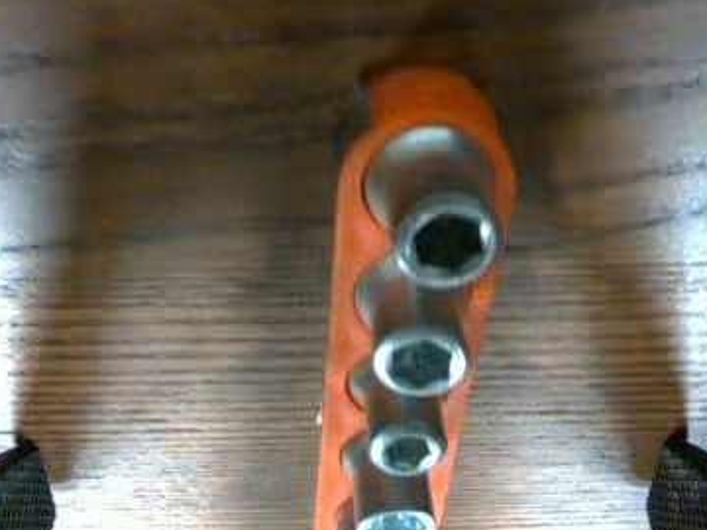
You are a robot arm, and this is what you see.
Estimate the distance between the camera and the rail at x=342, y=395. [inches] 2.9 in
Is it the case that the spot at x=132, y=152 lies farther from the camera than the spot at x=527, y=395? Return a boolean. False
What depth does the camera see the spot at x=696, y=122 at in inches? 2.5 in
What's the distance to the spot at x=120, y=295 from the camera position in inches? 3.1 in
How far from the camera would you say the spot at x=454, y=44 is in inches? 2.4 in
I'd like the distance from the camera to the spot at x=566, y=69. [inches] 2.4 in
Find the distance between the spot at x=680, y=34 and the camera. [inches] 2.4 in
